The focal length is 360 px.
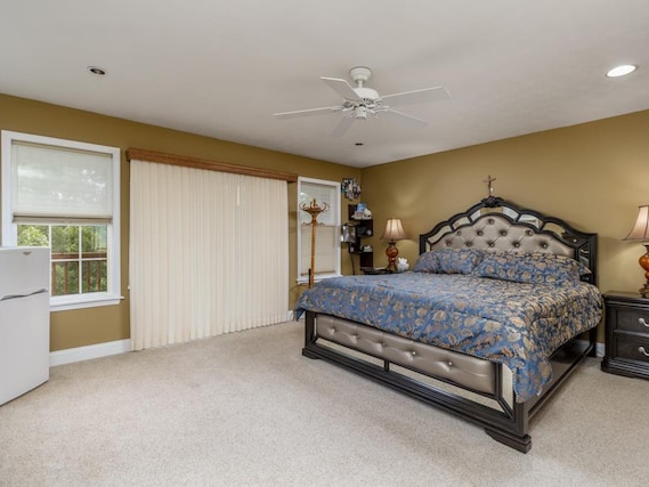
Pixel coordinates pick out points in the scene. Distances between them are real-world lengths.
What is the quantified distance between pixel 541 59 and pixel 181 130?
142 inches

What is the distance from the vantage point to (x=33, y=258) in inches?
114

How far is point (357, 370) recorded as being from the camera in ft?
10.0

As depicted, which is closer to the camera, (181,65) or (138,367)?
(181,65)

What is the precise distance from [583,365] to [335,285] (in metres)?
2.49

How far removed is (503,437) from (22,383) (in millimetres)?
3423

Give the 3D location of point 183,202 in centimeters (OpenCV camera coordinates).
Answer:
(-162, -47, 413)

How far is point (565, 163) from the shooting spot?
150 inches

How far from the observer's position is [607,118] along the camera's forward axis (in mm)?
3526

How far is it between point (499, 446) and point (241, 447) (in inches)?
59.4

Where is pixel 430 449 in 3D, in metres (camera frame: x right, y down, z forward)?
(0.61, 1.19, 2.04)

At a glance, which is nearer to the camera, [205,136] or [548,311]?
[548,311]

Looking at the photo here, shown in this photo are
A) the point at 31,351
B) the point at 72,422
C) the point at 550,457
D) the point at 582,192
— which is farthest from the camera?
the point at 582,192

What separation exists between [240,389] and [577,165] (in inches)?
158

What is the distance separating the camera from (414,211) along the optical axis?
533 cm

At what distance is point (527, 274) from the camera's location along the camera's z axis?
352 cm

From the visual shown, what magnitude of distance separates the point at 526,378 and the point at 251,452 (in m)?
1.60

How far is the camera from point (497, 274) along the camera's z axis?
3.72 metres

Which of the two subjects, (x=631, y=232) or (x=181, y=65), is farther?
(x=631, y=232)

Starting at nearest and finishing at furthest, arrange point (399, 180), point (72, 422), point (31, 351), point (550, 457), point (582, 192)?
point (550, 457) → point (72, 422) → point (31, 351) → point (582, 192) → point (399, 180)

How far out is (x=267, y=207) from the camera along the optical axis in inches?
190

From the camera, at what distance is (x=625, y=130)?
343 cm

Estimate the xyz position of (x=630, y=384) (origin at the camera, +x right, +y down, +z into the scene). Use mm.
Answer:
(2526, 1168, 2877)
